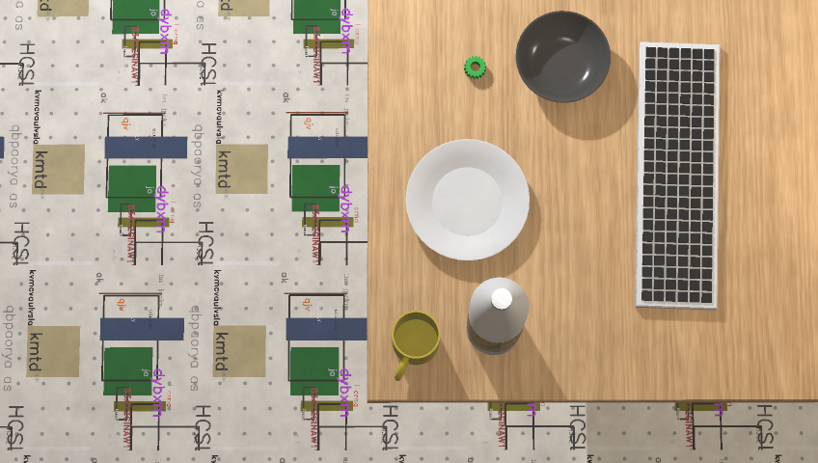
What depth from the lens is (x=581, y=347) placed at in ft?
11.380

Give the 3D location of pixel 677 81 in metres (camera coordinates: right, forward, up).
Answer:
(0.434, 3.532, 0.242)

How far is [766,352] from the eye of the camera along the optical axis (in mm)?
3467

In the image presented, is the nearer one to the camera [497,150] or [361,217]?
[497,150]

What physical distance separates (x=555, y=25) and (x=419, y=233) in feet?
1.341

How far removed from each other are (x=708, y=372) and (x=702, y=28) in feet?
1.850

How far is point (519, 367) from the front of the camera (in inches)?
136.34

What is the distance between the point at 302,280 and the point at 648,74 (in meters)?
0.982

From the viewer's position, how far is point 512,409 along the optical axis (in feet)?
13.732

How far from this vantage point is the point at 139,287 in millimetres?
4229

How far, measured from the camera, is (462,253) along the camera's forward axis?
3.478 meters

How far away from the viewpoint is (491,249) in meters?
3.478

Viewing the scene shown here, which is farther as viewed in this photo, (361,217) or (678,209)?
(361,217)

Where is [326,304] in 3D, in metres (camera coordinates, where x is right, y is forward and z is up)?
(-0.159, 4.222, -0.141)

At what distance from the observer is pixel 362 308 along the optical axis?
4.221 meters

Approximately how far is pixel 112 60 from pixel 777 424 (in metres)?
1.478

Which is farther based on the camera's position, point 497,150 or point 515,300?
point 497,150
